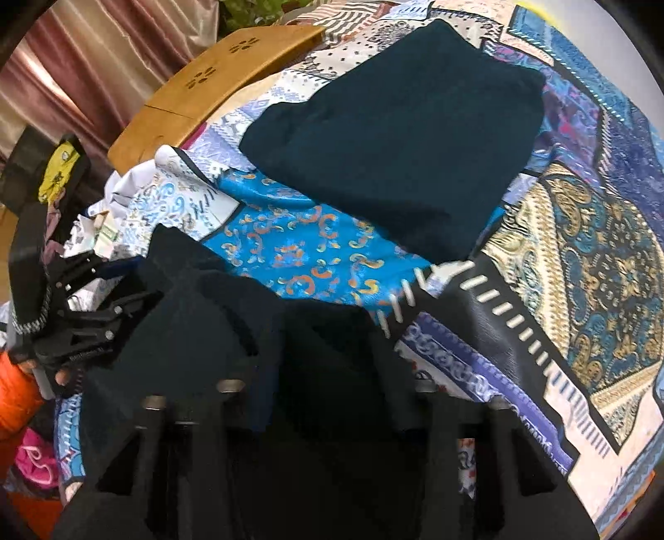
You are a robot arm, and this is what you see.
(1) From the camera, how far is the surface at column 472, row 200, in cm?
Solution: Around 12.2 cm.
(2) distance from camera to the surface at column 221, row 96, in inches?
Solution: Around 13.0 in.
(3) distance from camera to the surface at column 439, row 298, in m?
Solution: Around 0.106 m.
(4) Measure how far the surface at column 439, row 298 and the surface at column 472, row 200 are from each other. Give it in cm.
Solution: Around 6.3 cm.
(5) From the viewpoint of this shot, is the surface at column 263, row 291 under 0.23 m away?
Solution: Yes.
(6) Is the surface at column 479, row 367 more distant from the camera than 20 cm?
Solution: No.
